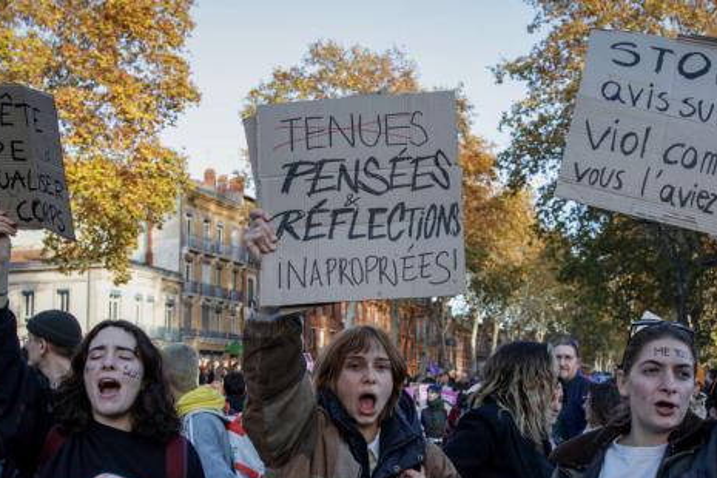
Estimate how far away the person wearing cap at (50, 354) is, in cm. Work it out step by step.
Edge pixels: (53, 309), (53, 389)
Real span ≈ 37.3 cm
Span in the image = 389 - 309 = 80 px
Focal length ≈ 1000 px
Depth = focal length · real span / span in the image = 1000 · 37.3 / 80 = 466.2 cm
